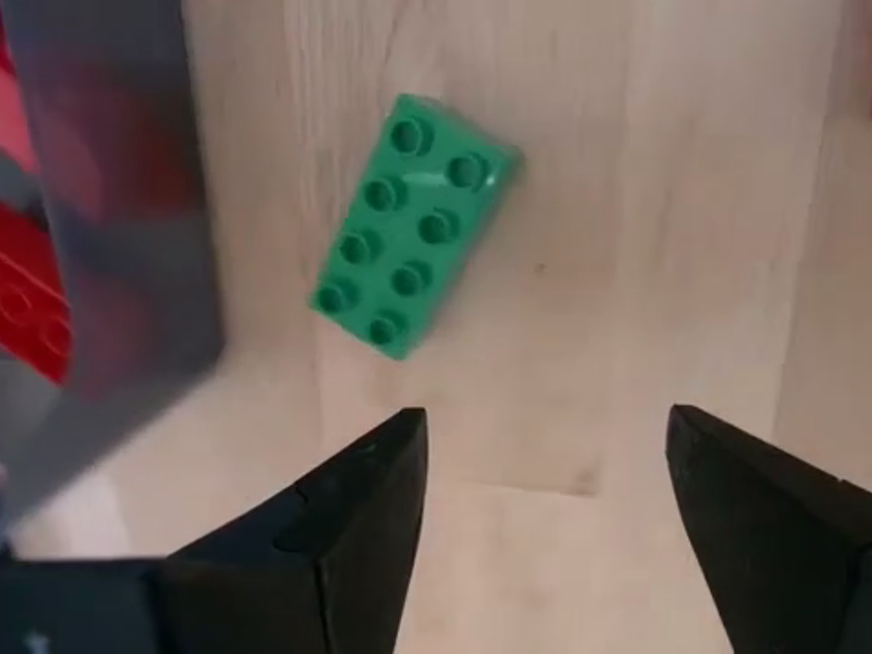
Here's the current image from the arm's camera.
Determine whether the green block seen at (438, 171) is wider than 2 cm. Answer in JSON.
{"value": true}
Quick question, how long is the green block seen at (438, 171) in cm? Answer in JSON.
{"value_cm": 6.2}
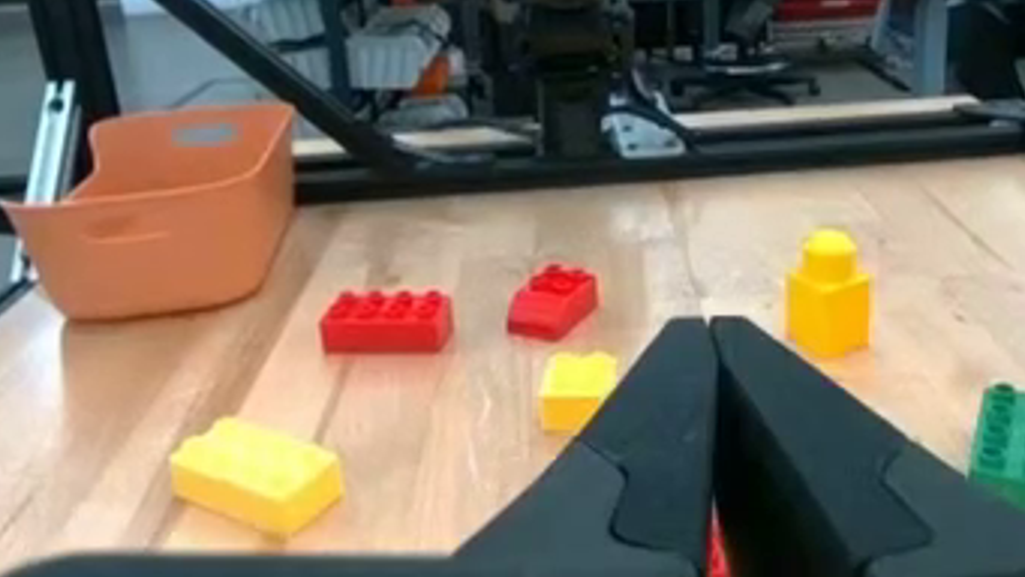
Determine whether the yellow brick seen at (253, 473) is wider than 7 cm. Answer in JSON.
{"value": false}
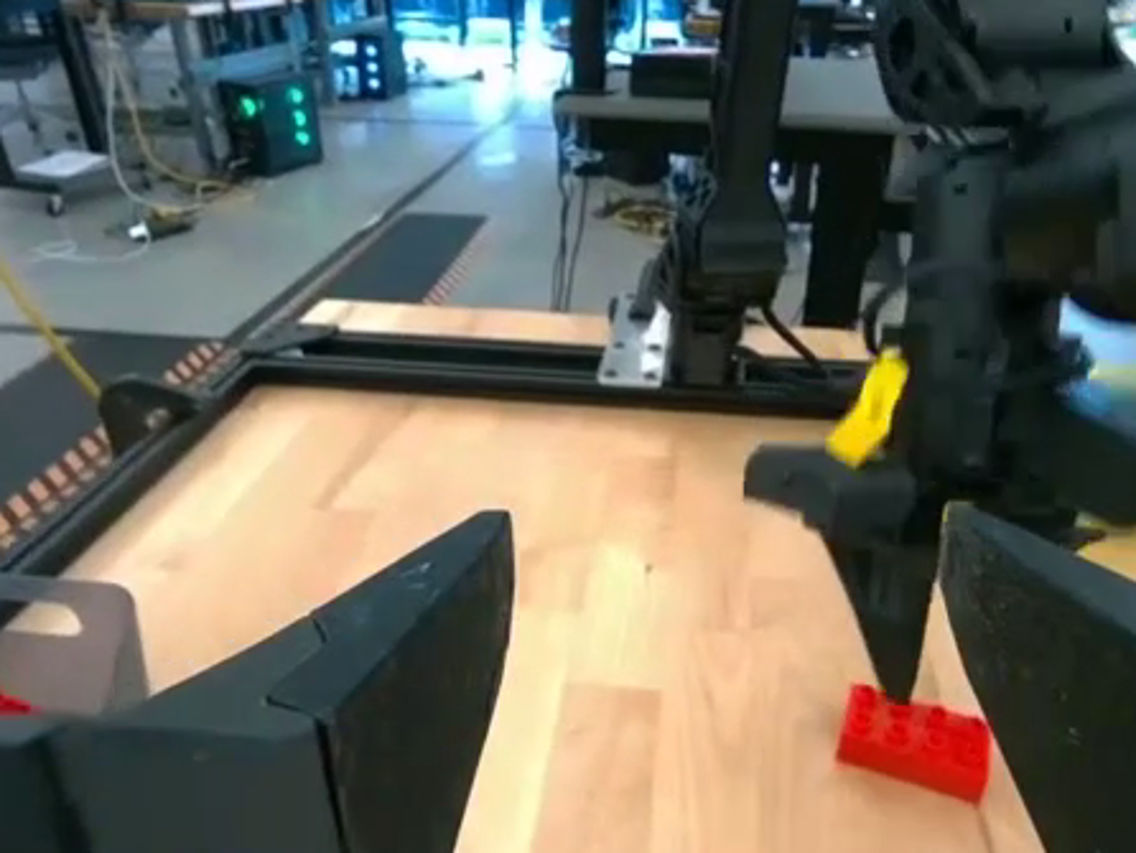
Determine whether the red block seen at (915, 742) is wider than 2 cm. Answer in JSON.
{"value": true}
